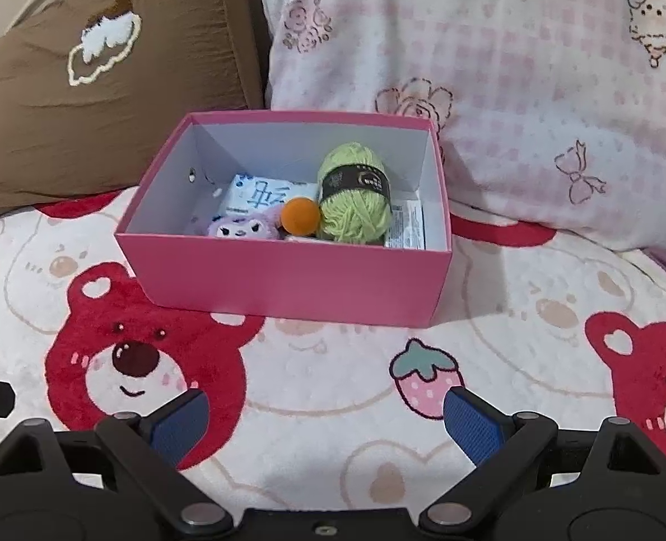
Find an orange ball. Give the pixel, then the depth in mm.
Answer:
[299,215], 441 mm

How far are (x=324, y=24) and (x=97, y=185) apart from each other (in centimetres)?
39.6

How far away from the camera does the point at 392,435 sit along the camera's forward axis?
33.0 cm

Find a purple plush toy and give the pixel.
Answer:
[240, 228]

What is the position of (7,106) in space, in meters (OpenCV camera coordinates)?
(-0.550, -0.294, 0.510)

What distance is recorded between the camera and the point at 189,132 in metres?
0.486

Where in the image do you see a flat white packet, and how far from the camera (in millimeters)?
(408, 228), 469 millimeters

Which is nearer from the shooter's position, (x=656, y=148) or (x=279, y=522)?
(x=279, y=522)

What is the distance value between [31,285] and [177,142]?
27.7 cm

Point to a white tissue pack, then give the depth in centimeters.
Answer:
(262,195), 50.9 centimeters

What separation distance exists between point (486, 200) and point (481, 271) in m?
0.116

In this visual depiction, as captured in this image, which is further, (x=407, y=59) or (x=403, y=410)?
(x=407, y=59)

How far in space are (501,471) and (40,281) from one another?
0.576m

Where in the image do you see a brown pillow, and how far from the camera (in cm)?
[94, 97], 49.9 cm

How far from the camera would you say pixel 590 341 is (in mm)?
384

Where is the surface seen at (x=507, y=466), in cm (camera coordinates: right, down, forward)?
(3.5, 3.9, 7.2)

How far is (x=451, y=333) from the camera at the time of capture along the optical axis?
40.1cm

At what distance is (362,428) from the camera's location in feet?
1.106

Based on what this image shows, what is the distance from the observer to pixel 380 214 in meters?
0.440

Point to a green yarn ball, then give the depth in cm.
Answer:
(354, 195), 43.3 cm

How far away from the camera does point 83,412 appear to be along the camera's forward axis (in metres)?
0.337

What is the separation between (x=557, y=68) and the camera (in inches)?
16.04
